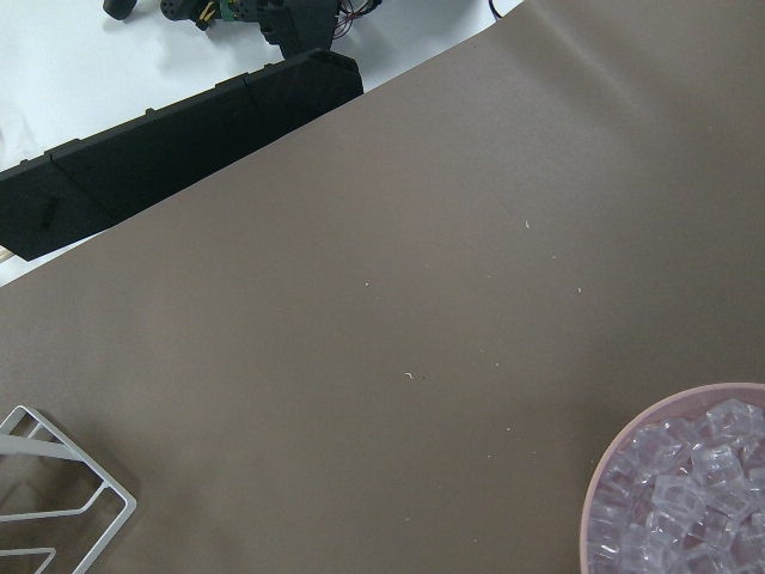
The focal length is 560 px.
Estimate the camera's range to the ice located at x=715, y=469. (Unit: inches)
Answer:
13.6 inches
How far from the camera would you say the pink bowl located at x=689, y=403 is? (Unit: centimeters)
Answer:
33.4 centimeters
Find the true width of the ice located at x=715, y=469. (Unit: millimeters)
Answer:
29 millimeters
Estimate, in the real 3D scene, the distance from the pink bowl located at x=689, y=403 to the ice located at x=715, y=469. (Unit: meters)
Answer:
0.050 meters
